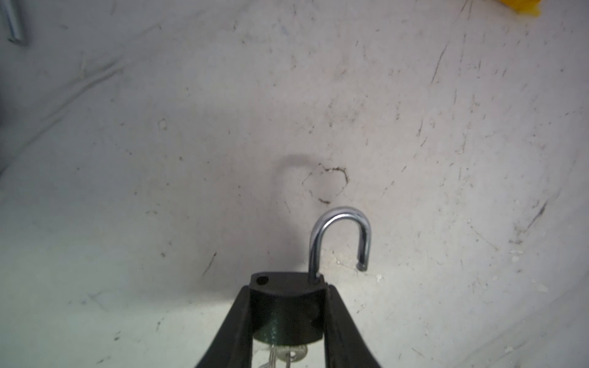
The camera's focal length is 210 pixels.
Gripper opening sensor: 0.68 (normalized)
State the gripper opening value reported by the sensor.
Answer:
0.68 (normalized)
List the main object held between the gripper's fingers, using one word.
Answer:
Padlock
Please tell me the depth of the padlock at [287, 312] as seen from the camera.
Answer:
~8.2 cm
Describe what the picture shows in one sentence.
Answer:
A gripper with dark fingers holds an open padlock over a scuffed, whitish surface, with a bit of something yellow at the top edge.
